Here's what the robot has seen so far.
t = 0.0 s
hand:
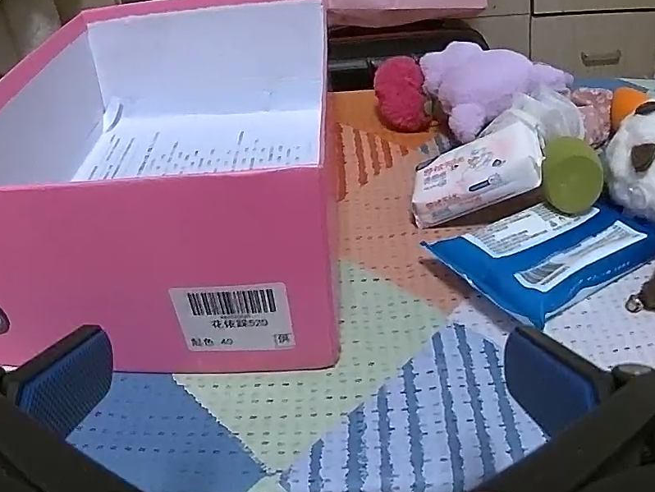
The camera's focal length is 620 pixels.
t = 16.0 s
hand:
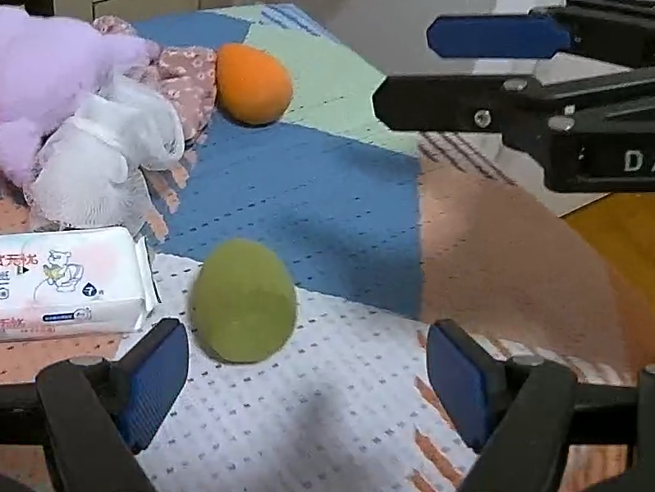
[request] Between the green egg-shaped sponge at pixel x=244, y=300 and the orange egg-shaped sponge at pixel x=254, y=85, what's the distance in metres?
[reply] about 0.152 meters
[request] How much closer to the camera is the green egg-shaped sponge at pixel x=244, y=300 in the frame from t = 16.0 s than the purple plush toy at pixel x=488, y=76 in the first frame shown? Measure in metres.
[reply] 0.192 meters
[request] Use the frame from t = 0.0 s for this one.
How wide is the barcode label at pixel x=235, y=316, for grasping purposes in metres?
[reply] about 0.051 meters
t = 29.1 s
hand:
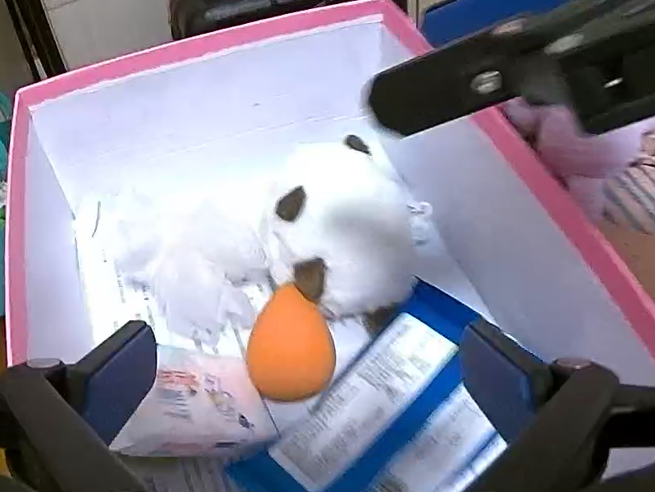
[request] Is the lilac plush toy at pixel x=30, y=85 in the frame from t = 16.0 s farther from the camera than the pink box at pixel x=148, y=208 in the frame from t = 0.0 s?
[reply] yes
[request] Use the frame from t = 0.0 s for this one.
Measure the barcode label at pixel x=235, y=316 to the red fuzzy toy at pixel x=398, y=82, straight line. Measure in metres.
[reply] about 0.270 meters
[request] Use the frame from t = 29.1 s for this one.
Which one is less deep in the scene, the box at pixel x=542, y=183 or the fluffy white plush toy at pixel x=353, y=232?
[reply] the box
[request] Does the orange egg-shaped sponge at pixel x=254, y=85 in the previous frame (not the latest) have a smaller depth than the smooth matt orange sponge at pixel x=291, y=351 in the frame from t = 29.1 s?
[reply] no
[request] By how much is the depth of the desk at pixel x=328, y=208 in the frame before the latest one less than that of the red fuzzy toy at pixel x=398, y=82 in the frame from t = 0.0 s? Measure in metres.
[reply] 0.149 meters
